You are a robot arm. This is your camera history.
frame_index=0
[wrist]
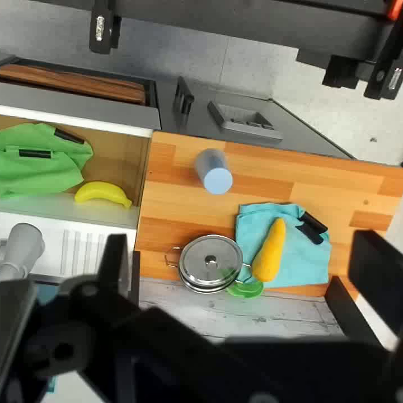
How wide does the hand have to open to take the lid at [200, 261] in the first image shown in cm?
10.1 centimetres.
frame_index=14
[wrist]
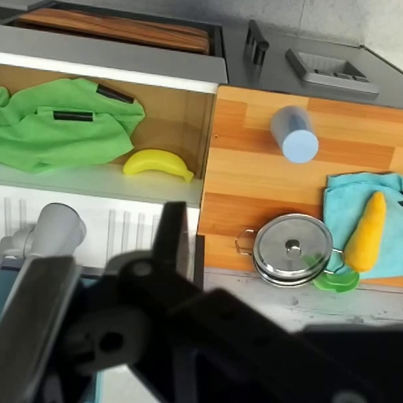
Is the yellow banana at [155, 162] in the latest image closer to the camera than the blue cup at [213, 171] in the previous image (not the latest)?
Nope.
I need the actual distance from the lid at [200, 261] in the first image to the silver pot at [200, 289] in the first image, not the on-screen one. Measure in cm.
4.7 centimetres.
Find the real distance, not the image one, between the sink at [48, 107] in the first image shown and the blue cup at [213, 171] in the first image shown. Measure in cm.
27.1 centimetres.
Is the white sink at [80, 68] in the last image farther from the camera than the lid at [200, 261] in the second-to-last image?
Nope.
